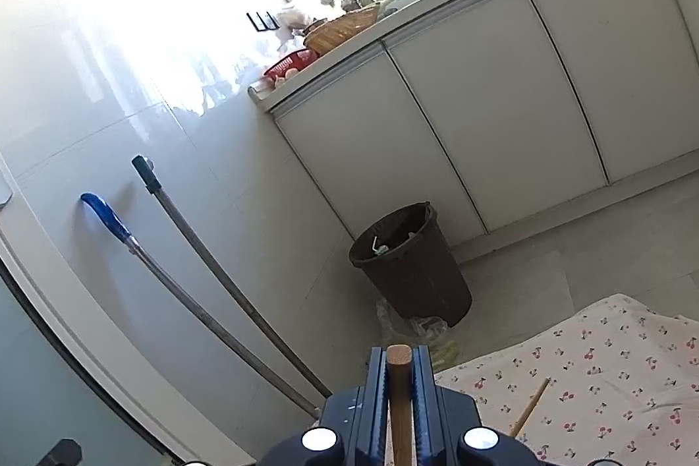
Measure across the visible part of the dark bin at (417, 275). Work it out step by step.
True span ≈ 21.3 cm
Opposite edges: (377, 288), (452, 256)
Span in the image = √((452 − 377)² + (288 − 256)²) = 82 px
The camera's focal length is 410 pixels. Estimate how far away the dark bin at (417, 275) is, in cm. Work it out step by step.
Distance = focal length × true span / span in the image = 410 × 21.3 / 82 = 106.5 cm
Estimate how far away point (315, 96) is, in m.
1.072
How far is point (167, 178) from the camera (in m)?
0.723
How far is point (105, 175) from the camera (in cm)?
58.1
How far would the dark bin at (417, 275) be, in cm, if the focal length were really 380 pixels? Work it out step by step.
Distance = focal length × true span / span in the image = 380 × 21.3 / 82 = 98.7 cm
